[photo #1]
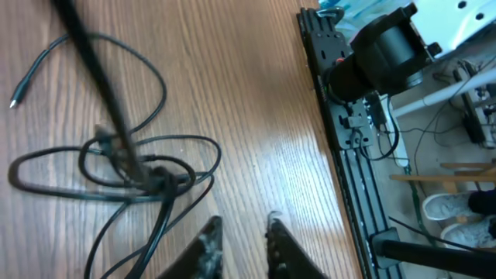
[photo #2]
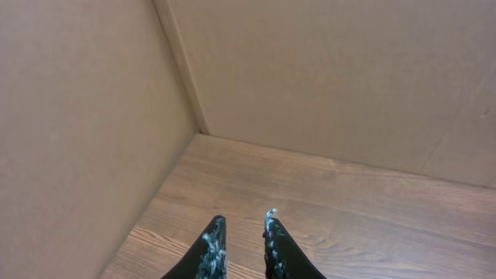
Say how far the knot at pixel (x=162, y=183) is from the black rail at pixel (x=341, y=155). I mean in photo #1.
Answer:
The knot at pixel (x=162, y=183) and the black rail at pixel (x=341, y=155) sit about 0.258 m from each other.
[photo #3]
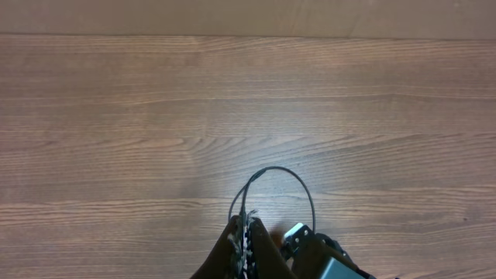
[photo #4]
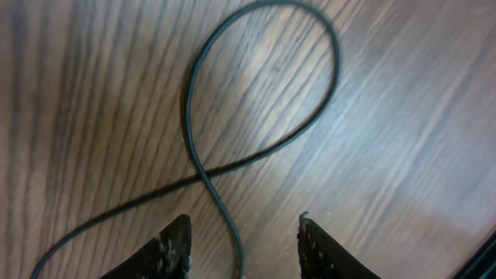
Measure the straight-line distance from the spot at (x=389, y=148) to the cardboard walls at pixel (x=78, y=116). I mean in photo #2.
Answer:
The spot at (x=389, y=148) and the cardboard walls at pixel (x=78, y=116) are 0.758 m apart.
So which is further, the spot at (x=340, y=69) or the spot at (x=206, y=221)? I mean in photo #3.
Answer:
Of the two, the spot at (x=340, y=69) and the spot at (x=206, y=221), the farther is the spot at (x=340, y=69).
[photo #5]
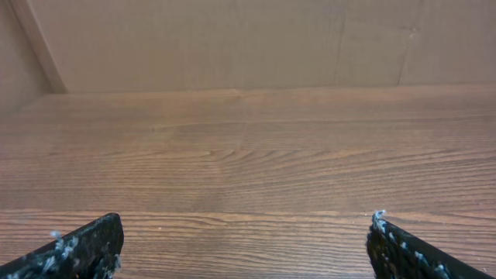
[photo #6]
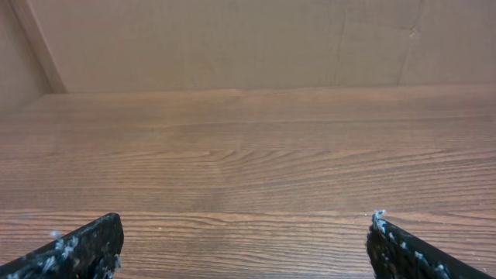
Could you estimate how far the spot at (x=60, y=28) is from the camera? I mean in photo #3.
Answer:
The spot at (x=60, y=28) has a depth from the camera of 0.564 m.
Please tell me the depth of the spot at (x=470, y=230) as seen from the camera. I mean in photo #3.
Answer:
The distance from the camera to the spot at (x=470, y=230) is 0.524 m.
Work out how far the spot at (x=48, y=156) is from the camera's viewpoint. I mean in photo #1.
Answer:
The image puts the spot at (x=48, y=156) at a depth of 0.271 m.
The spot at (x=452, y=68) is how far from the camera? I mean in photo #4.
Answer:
The spot at (x=452, y=68) sits 0.201 m from the camera.
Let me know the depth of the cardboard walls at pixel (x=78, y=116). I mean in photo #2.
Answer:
In camera coordinates, the cardboard walls at pixel (x=78, y=116) have a depth of 0.537 m.
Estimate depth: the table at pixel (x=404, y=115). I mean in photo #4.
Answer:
From the lens, the table at pixel (x=404, y=115) is about 0.208 m away.
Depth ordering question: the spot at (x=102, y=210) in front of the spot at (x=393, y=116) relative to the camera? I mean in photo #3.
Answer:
Yes.
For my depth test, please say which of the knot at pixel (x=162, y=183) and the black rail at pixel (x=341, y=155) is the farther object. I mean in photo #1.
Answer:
Of the knot at pixel (x=162, y=183) and the black rail at pixel (x=341, y=155), the one farther from the camera is the black rail.
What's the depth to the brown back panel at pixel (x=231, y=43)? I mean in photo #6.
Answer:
The distance from the camera to the brown back panel at pixel (x=231, y=43) is 0.561 m.
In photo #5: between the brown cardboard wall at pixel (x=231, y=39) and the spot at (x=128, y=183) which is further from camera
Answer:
Depth comparison of the brown cardboard wall at pixel (x=231, y=39) and the spot at (x=128, y=183): the farther is the brown cardboard wall at pixel (x=231, y=39).
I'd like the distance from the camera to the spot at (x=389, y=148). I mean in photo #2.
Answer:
The distance from the camera to the spot at (x=389, y=148) is 0.671 m.
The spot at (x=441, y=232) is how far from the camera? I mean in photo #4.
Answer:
The distance from the camera to the spot at (x=441, y=232) is 0.280 m.
